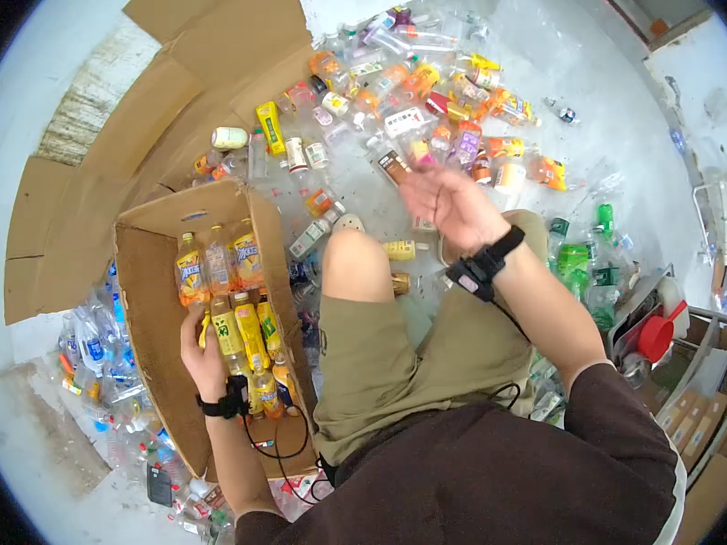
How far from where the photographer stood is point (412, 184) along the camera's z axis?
1.141 ft

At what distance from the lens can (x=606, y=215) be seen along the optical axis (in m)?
0.739

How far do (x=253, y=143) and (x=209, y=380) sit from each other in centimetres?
72.5

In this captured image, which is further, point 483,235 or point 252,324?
point 252,324

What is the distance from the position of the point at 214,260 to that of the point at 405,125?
652 mm

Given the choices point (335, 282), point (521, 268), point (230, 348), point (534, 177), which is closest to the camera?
point (521, 268)

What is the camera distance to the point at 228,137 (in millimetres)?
697

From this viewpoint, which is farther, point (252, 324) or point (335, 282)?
point (252, 324)

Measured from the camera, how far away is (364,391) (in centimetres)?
38.0

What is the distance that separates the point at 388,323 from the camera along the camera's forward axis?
386mm

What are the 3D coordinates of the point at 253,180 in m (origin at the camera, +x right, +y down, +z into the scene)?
(-0.342, -0.281, 0.782)

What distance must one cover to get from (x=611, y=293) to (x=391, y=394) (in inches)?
37.01

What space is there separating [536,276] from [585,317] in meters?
0.091

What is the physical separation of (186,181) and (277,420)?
793 millimetres

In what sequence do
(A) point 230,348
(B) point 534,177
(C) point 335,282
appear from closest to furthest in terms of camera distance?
1. (C) point 335,282
2. (A) point 230,348
3. (B) point 534,177

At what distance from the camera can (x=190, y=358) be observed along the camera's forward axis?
13.29 inches

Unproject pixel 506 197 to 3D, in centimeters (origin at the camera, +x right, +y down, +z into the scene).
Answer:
(42.3, -22.2, 73.0)

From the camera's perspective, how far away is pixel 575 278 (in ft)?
2.311

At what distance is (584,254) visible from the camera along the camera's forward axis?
754 mm

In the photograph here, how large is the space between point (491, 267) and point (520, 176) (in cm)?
59.1

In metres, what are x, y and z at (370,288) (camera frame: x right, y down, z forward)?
(0.009, 0.022, 0.381)

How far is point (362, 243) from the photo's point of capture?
390 millimetres
